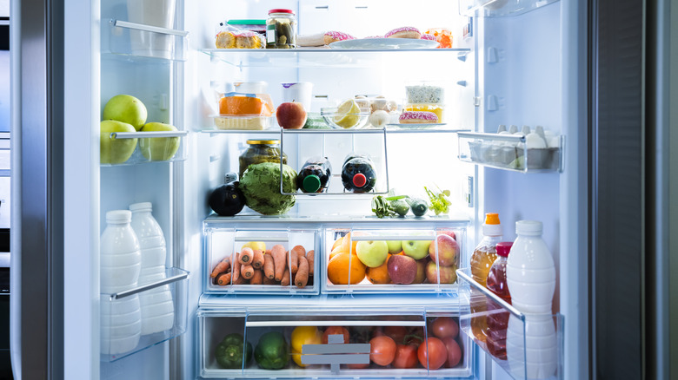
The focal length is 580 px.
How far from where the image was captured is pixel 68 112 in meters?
1.23

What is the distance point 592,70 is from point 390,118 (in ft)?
3.16

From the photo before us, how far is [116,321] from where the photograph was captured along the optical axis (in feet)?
4.48

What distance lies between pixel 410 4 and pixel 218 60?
0.78 metres

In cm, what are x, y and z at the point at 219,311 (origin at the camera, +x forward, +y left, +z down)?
(194, 40, 41)

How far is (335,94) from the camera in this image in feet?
7.61

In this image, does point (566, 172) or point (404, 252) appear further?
point (404, 252)

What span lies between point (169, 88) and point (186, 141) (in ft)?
0.63

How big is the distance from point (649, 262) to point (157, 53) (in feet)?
4.08

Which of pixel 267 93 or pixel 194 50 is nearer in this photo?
pixel 194 50

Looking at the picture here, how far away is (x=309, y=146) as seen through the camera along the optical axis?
234 centimetres

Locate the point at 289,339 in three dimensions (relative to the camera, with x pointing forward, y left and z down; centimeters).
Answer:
(195, 17, 51)

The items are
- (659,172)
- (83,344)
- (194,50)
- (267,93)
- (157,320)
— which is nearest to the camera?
(659,172)

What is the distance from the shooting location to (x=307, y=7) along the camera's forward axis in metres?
2.29

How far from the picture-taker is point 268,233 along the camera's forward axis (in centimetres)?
203

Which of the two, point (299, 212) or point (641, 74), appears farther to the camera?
point (299, 212)

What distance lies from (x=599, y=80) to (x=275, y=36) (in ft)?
3.94

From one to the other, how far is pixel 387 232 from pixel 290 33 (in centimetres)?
78

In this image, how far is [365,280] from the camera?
2.03 metres

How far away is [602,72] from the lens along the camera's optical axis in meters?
1.10

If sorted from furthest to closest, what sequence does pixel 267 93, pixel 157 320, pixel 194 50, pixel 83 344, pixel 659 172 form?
pixel 267 93 > pixel 194 50 > pixel 157 320 > pixel 83 344 > pixel 659 172

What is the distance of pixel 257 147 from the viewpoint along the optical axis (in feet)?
7.14

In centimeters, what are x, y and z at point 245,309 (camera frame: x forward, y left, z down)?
(193, 31, 40)
